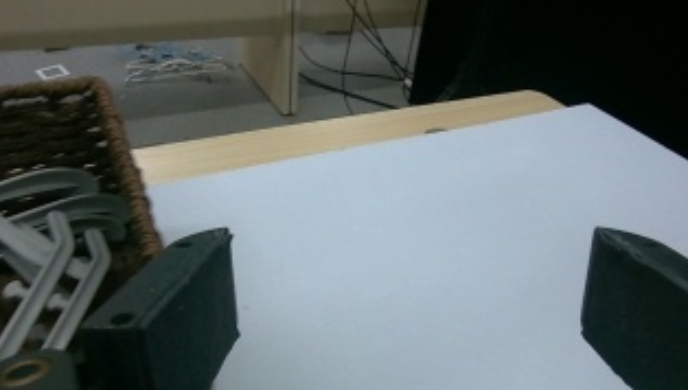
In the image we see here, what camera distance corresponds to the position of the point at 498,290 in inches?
14.43

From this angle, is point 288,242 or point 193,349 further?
point 288,242

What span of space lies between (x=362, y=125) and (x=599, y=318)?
528 millimetres

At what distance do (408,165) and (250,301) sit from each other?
0.778 ft

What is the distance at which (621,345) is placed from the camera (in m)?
0.09

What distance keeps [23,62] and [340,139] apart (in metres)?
2.17

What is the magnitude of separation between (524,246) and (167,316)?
15.42 inches

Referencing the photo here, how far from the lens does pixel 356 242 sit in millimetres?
396

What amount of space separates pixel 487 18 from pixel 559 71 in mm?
294

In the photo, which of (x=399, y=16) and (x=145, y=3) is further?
(x=399, y=16)

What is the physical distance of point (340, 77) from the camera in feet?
7.33

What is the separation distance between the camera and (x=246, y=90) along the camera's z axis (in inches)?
85.48

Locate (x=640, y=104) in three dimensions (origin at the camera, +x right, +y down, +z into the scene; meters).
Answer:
(0.702, -0.216, 1.091)

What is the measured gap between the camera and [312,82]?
2.21 meters

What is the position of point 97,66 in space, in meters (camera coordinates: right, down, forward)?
(-1.093, -0.568, 2.208)

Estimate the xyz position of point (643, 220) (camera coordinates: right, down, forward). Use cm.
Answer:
(30.5, 2.5, 46.5)

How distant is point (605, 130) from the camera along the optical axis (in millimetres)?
626

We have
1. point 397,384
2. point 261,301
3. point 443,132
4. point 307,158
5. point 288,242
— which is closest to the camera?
point 397,384

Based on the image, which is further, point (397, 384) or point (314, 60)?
point (314, 60)

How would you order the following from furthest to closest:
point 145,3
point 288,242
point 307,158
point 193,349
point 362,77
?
point 362,77
point 145,3
point 307,158
point 288,242
point 193,349

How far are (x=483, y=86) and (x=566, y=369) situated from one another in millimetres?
1420

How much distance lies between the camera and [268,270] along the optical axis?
1.184ft

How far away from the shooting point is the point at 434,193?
0.46 metres
